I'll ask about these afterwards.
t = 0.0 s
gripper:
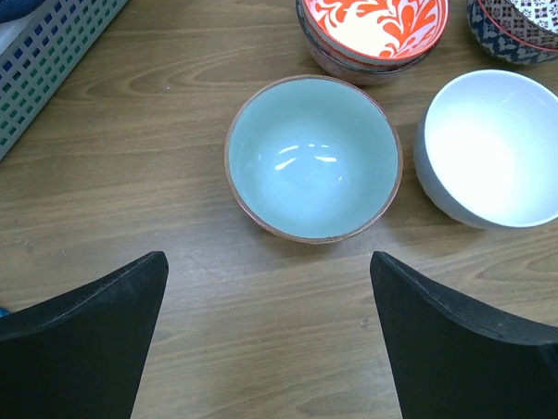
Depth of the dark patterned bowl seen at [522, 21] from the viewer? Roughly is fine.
Approximately 0.27m.

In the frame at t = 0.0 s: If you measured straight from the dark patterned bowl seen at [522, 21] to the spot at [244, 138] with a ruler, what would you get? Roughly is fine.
Approximately 0.23m.

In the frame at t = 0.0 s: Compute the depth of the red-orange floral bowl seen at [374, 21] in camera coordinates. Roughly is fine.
Approximately 0.31m.

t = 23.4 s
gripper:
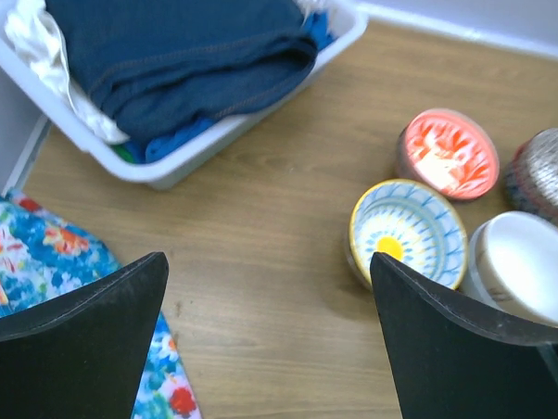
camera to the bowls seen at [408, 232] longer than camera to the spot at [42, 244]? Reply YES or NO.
YES.

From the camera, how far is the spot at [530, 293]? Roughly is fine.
Approximately 0.38m.

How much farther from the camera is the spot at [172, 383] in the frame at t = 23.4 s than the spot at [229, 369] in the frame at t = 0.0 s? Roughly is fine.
0.06m.

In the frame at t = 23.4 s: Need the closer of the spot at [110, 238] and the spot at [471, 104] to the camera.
The spot at [110, 238].

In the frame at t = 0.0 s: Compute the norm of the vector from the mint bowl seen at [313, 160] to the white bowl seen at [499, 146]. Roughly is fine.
Approximately 0.15m.

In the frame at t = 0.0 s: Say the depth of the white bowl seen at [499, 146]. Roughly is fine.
Approximately 0.29m.

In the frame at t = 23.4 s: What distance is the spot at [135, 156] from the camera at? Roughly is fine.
Approximately 0.35m.

